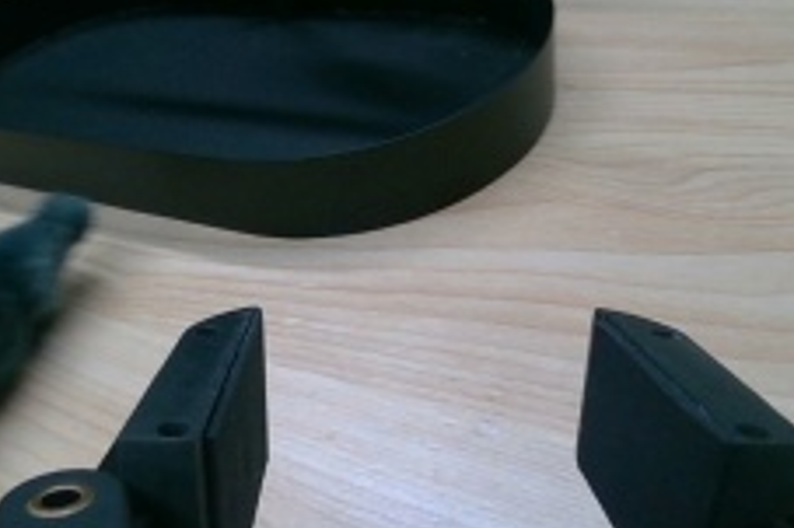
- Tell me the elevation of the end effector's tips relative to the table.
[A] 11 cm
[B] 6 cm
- B
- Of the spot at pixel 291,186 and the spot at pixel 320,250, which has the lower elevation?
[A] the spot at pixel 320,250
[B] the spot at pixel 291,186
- A
